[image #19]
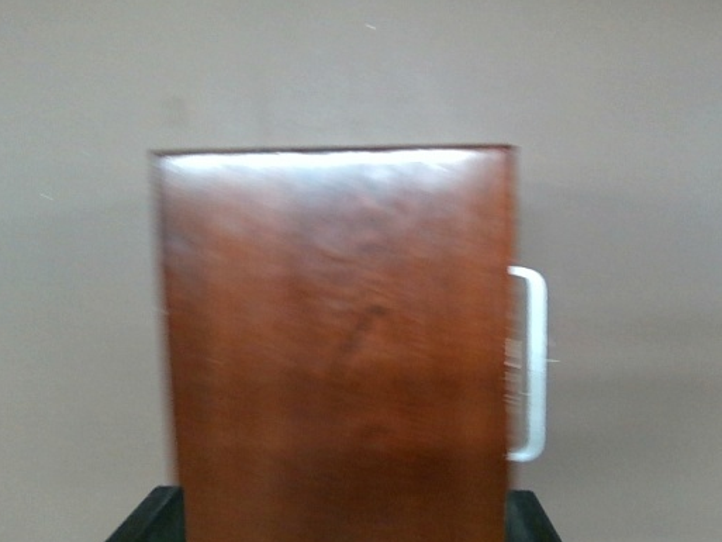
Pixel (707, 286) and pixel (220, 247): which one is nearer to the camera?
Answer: pixel (220, 247)
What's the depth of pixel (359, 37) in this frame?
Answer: 588 mm
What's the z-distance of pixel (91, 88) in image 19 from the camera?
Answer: 597 mm
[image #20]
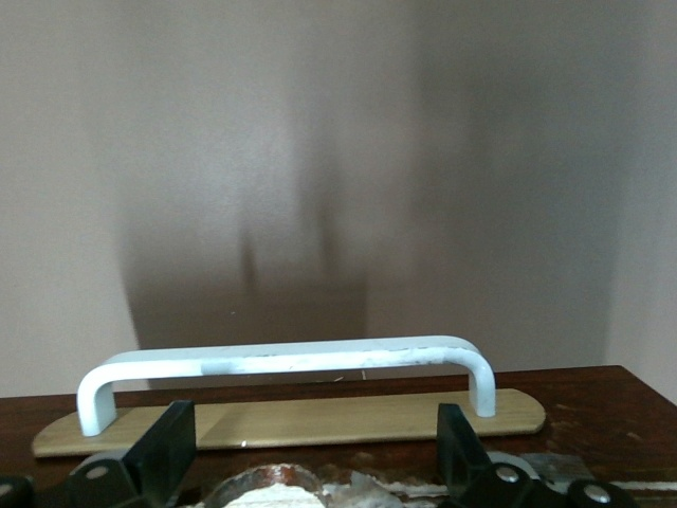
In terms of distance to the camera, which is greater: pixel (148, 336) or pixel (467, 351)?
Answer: pixel (148, 336)
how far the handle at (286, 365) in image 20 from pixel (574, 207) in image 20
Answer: 234 mm
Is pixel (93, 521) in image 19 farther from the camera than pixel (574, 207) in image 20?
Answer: yes
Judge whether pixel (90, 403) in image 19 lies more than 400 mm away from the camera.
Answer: yes
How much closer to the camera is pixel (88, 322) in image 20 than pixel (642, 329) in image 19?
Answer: 287 mm
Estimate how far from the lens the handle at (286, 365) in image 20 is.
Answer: 163 mm
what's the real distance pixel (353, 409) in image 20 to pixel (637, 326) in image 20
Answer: 257 mm
